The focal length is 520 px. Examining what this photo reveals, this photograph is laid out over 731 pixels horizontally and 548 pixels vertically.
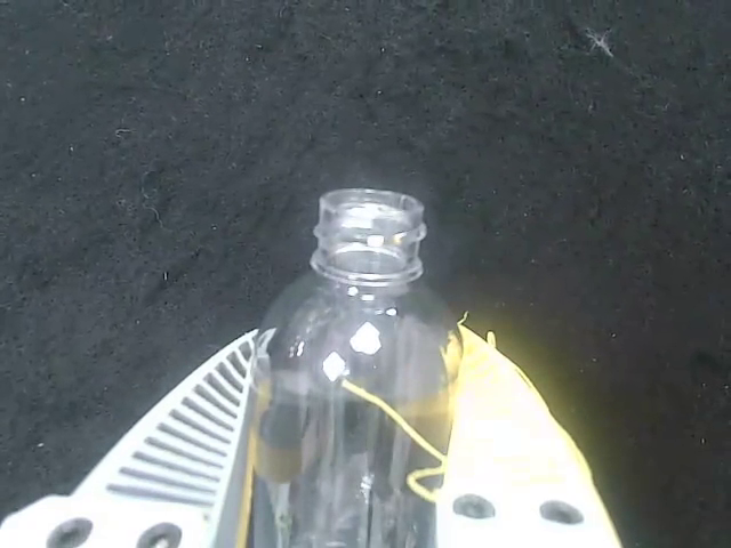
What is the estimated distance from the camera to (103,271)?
0.195m

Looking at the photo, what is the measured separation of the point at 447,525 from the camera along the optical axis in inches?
2.89

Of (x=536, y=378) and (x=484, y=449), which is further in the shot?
(x=536, y=378)

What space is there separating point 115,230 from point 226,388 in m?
0.120

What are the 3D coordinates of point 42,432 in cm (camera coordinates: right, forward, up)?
(-10.9, 18.4, -5.8)

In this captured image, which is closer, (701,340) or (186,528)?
(186,528)

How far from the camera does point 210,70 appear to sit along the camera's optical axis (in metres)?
0.214

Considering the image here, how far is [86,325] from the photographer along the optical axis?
0.629ft

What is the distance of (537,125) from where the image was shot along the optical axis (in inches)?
8.49

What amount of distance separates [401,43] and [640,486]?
0.640ft

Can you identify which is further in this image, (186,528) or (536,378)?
(536,378)

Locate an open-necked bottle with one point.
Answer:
(368, 244)

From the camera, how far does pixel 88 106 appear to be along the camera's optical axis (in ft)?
0.684

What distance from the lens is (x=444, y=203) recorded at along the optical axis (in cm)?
20.6

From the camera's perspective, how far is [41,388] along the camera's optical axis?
186 mm

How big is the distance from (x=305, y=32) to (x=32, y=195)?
12.7 cm

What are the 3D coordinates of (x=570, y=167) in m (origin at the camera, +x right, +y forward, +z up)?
(0.089, 0.212, 0.041)

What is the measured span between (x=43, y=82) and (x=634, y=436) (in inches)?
10.47
